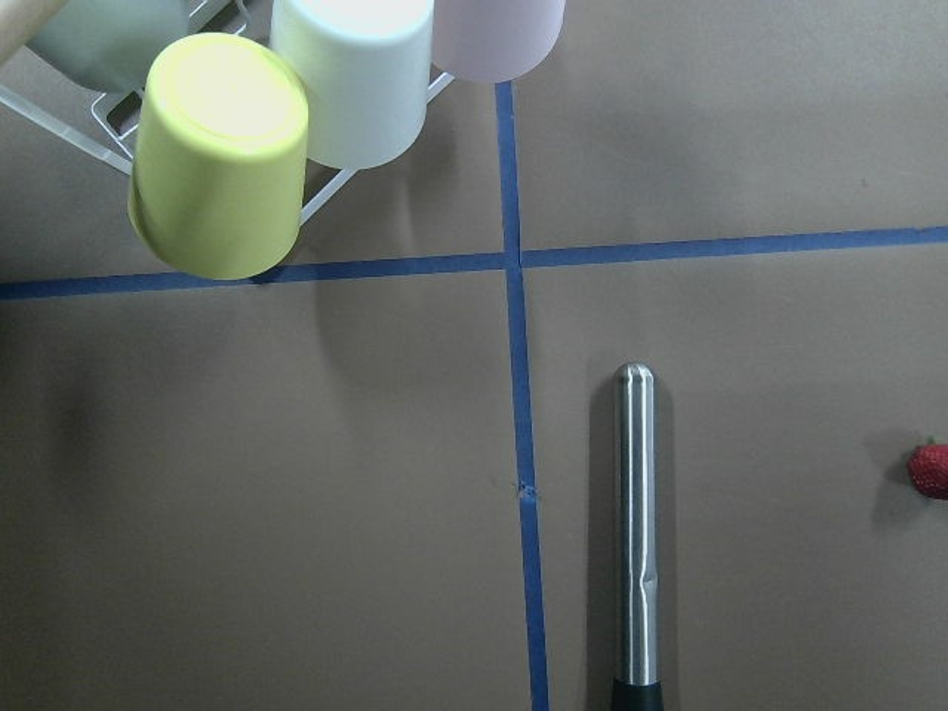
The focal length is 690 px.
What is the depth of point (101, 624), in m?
0.395
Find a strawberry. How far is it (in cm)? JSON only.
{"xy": [926, 477], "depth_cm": 37.0}
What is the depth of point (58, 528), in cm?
39.7
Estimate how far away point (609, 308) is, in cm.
39.6
